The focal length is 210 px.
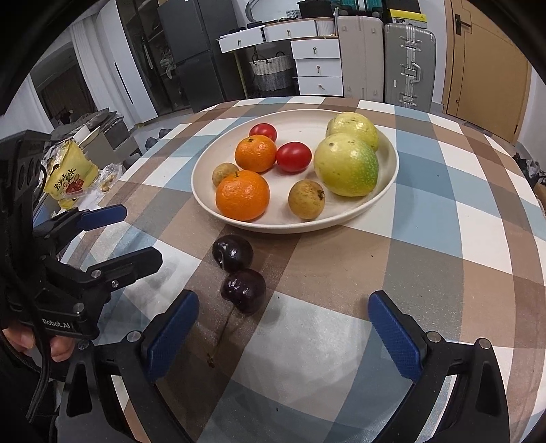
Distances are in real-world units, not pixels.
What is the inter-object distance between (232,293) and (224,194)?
7.1 centimetres

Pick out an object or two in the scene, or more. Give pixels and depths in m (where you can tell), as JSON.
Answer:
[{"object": "plate", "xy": [205, 201]}, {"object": "table", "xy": [444, 239], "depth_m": 0.130}]

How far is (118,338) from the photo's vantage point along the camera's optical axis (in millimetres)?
121

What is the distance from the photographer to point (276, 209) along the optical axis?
16.9cm

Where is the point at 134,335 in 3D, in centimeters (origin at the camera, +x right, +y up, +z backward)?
(-5.9, -4.0, -6.0)

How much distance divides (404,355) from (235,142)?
0.26 m

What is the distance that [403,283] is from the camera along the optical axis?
0.12 meters

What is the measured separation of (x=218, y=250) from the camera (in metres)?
0.13

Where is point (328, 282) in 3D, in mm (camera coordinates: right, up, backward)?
(28, -30, -129)

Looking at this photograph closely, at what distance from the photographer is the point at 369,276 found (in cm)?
12.7

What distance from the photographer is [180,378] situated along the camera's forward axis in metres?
0.10

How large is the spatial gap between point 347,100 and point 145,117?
134.76 inches

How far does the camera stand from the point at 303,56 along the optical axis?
3.650 ft

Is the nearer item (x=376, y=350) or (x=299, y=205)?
(x=376, y=350)

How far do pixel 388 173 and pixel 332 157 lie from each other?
0.185ft

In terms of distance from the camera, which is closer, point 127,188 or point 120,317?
point 120,317

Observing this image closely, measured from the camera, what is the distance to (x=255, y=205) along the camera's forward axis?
0.15 meters

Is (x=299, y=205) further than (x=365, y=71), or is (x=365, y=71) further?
(x=365, y=71)
